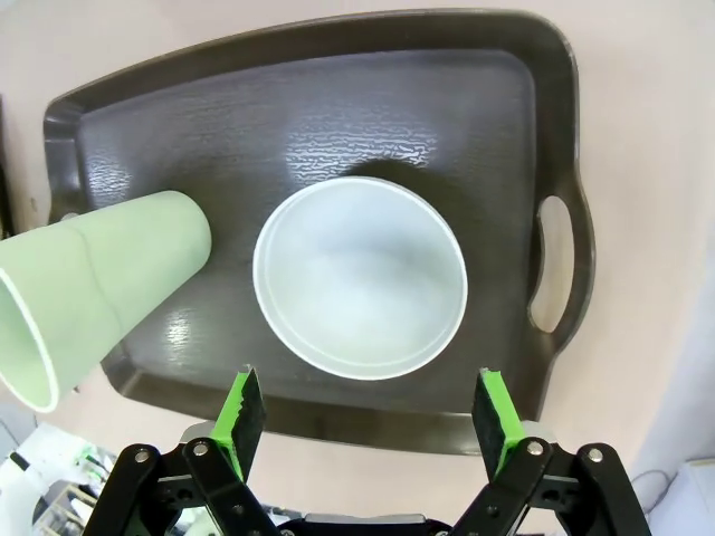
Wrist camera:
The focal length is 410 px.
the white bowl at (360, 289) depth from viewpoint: 25.8 cm
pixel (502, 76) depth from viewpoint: 20.0 cm
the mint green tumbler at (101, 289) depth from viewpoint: 16.4 cm
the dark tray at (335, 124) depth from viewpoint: 22.9 cm
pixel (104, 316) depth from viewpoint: 16.5 cm
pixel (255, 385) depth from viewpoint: 13.5 cm
